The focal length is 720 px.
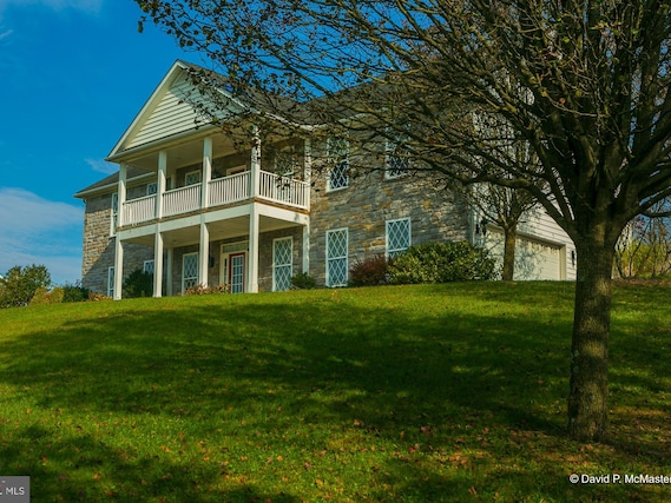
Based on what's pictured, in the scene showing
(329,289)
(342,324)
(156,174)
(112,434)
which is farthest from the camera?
(156,174)

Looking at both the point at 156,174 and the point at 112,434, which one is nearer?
the point at 112,434

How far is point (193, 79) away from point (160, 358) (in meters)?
5.49

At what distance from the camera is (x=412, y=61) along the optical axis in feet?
23.4

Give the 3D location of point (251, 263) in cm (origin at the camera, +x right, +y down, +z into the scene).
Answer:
(-258, 36, 2203)

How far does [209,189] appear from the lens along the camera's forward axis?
78.4ft

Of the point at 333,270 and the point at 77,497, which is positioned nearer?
the point at 77,497

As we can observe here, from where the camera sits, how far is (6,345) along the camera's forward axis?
46.2 feet

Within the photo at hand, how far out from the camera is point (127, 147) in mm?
27391

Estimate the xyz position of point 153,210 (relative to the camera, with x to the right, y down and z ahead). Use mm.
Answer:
(-6593, -1498, 25941)

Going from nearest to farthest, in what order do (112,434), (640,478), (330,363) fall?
(640,478), (112,434), (330,363)

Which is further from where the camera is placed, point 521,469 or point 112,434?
point 112,434

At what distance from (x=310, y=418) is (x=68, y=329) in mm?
8906

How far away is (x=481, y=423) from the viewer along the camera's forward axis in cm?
785

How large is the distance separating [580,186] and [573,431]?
7.92ft

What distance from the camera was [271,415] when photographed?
8.40 m

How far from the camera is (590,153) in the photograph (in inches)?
277

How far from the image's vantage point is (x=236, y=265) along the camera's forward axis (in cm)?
2625

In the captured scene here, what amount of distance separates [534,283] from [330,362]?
7.94m

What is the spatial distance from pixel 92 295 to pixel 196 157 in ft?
21.1

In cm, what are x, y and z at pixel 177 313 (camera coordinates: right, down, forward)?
(-356, 141, 1612)

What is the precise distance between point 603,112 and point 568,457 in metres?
3.27

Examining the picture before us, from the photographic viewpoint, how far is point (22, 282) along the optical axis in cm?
2983
